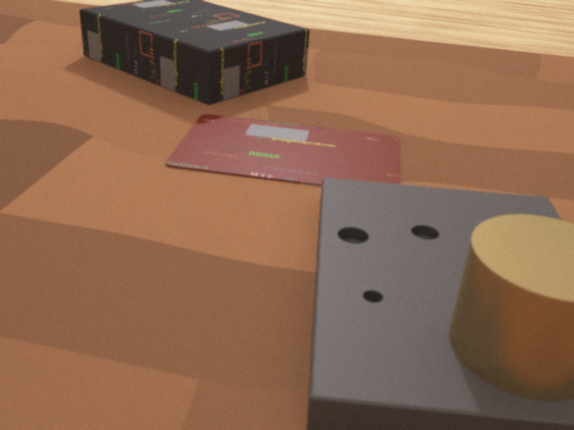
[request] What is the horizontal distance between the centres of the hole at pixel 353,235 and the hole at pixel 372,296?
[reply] 1.1 inches
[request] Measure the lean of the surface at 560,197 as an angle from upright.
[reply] 90°
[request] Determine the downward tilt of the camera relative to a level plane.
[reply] 30°
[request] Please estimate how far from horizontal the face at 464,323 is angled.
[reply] 90°
